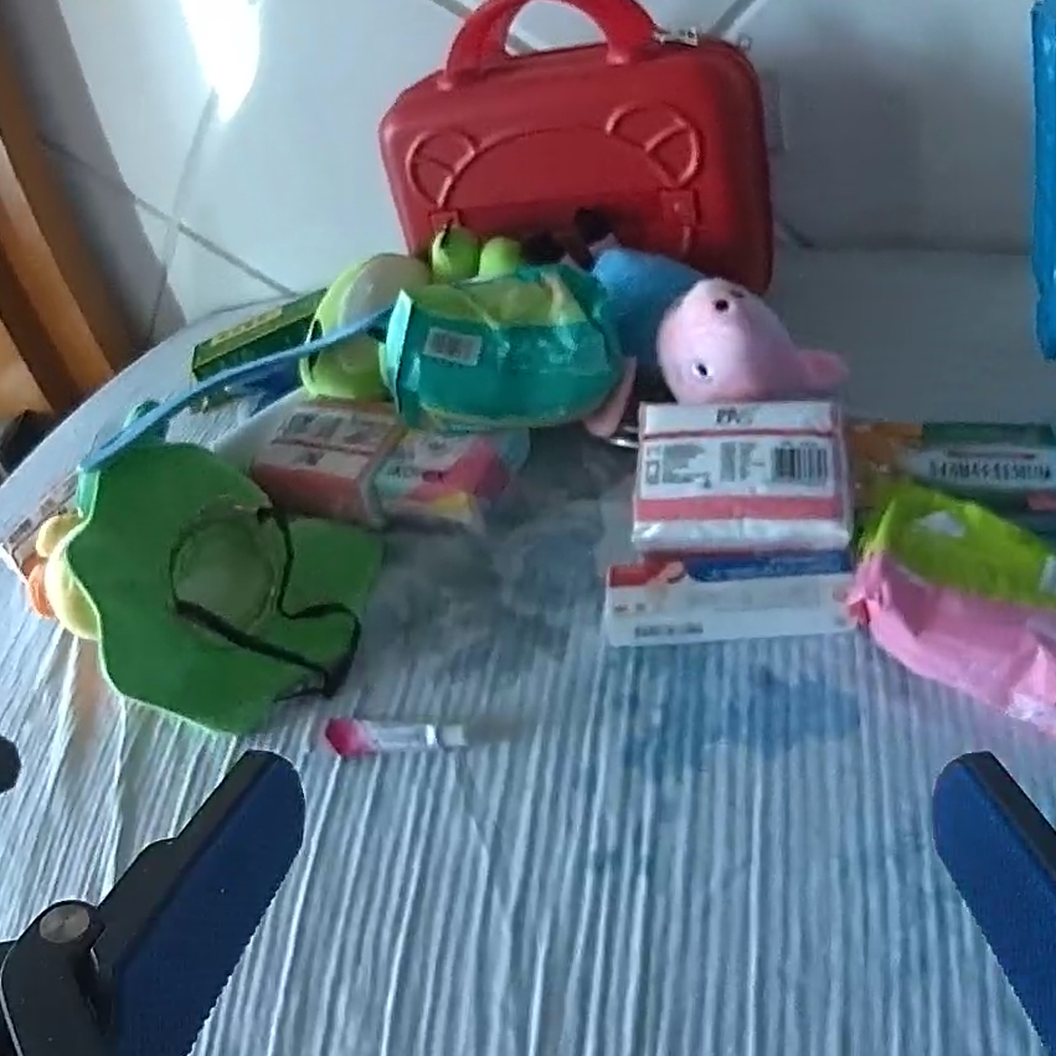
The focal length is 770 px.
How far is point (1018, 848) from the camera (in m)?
0.081
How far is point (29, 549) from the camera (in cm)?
48.4
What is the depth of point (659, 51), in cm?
44.9
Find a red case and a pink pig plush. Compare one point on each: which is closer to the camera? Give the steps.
Red case: pixel (644, 125), depth ~ 46.5 cm
Pink pig plush: pixel (720, 349), depth ~ 41.0 cm
Comparison: 41.0 < 46.5
Closer: pink pig plush
